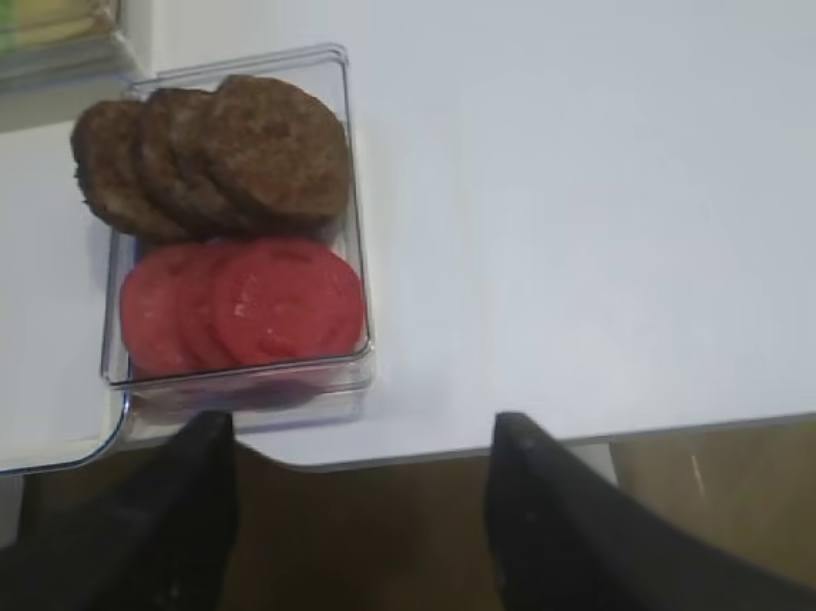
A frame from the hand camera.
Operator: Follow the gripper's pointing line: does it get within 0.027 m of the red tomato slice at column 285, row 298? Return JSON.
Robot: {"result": false}
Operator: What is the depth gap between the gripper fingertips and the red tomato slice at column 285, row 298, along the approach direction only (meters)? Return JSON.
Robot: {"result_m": 0.23}
